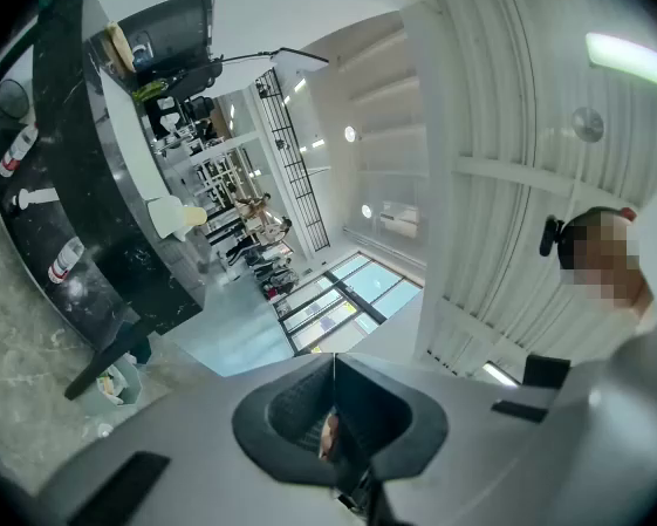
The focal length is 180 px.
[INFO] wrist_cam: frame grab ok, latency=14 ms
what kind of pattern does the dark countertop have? It's black with thin, pale marble-like veins.
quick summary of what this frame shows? A fisheye, tilted view from a gripper camera of a bright indoor space with a dark counter, large windows, people in the background and a person with a blurred face at the right.
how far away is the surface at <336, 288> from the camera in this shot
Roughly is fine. 6.5 m
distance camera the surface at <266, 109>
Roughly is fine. 5.1 m
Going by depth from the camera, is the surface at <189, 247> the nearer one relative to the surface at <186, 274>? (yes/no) No
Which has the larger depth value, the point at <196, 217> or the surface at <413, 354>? The surface at <413, 354>
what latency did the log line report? 14 ms
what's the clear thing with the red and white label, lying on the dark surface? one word Bottle
